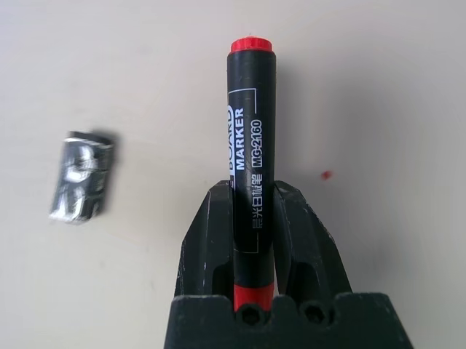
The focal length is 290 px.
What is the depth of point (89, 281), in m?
0.153
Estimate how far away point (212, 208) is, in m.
0.099
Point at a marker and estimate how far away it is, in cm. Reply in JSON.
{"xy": [251, 62], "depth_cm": 10.4}
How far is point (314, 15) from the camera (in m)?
0.153
